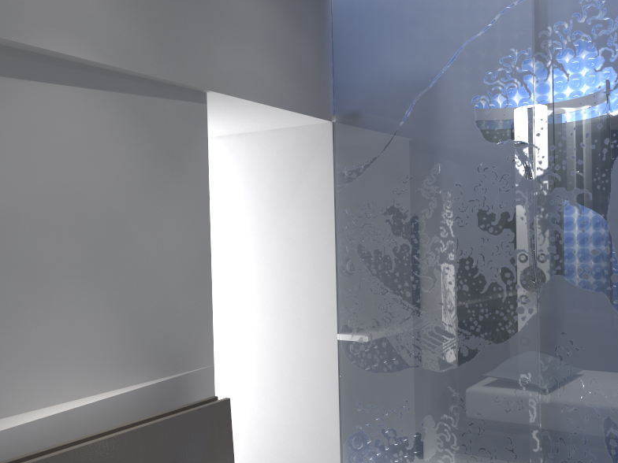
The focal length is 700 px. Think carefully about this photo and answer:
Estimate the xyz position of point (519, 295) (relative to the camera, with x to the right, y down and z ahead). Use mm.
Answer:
(928, 284, 3073)

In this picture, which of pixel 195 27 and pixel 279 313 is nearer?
pixel 195 27

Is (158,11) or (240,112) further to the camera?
(240,112)

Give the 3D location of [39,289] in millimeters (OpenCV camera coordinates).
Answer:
(-831, 179, 2161)

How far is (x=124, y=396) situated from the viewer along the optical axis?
235 cm

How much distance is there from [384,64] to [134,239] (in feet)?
5.27

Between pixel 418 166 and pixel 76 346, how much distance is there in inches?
70.8

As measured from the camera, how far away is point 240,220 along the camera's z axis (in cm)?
397

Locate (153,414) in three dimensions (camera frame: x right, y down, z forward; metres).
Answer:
(-0.55, 0.65, 2.48)

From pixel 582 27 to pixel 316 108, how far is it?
126cm

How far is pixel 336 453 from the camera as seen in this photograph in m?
3.63

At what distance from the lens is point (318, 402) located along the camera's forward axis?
3690mm

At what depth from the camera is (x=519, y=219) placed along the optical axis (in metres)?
3.07

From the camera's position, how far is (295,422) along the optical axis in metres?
3.77

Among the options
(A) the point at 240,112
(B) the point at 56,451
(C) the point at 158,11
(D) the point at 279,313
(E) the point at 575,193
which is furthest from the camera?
(D) the point at 279,313

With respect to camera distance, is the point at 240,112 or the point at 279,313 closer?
the point at 240,112

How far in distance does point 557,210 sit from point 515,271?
0.32m

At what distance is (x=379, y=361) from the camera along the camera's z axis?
11.3 feet

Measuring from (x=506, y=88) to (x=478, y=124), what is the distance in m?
0.19

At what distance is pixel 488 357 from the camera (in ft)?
10.3

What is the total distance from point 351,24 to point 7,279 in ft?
7.15

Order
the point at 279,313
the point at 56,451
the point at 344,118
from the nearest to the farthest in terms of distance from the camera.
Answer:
the point at 56,451, the point at 344,118, the point at 279,313

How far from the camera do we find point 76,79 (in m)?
2.30
